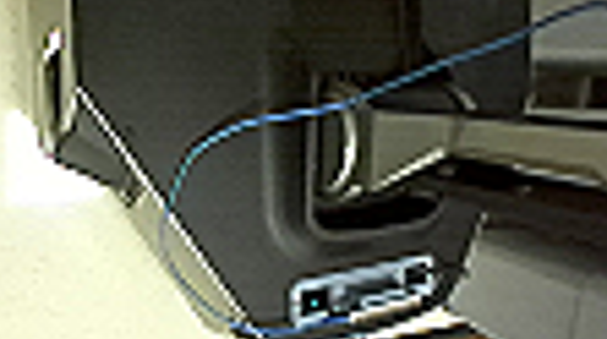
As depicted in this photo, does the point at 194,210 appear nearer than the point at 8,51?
Yes

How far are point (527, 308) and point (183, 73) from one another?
86.2 centimetres

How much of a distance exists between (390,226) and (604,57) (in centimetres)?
61.9

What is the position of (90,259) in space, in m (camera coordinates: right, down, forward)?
(-0.335, 0.142, 0.766)

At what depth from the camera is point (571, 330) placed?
934 mm

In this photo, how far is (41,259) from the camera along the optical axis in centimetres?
73.5

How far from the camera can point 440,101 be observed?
46.4cm

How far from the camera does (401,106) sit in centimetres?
43.7

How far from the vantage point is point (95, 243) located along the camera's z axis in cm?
76.5

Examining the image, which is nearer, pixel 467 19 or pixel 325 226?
pixel 325 226

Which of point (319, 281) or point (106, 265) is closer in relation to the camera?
point (319, 281)

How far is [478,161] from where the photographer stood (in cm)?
37.6

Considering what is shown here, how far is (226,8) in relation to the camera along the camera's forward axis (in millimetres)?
496

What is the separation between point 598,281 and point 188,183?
79.2 centimetres

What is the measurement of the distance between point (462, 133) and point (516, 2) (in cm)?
44.8

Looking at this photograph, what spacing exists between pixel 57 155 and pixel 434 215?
442mm

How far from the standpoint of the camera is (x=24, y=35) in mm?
666

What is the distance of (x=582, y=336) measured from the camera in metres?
0.91

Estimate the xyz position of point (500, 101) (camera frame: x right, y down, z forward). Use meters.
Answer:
(0.286, -0.100, 0.734)

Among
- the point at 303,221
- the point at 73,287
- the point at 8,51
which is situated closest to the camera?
the point at 303,221

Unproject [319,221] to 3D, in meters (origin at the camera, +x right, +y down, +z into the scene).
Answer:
(0.018, 0.058, 0.555)

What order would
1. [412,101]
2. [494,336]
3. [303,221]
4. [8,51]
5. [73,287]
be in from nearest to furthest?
[412,101], [303,221], [8,51], [73,287], [494,336]

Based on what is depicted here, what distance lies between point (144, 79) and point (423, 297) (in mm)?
444
